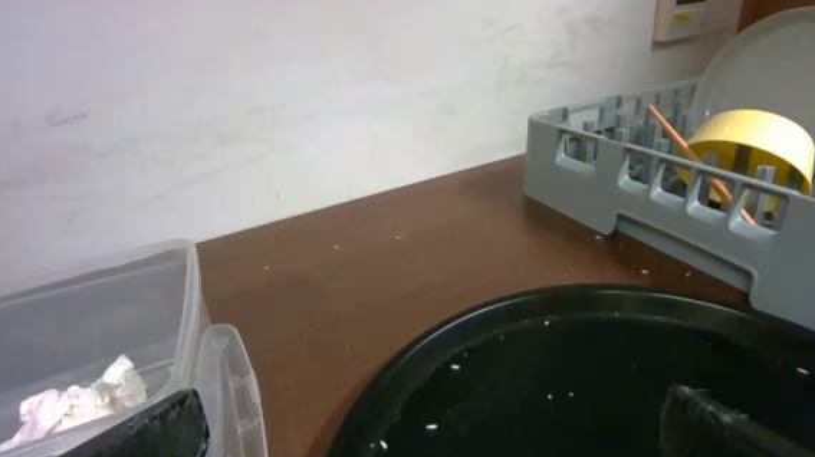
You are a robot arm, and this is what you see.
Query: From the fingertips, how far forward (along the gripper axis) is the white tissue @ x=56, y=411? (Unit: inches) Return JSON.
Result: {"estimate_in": 5.6}
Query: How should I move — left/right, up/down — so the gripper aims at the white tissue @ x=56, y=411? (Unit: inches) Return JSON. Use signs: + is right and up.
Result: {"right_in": -9.3, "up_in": -5.7}
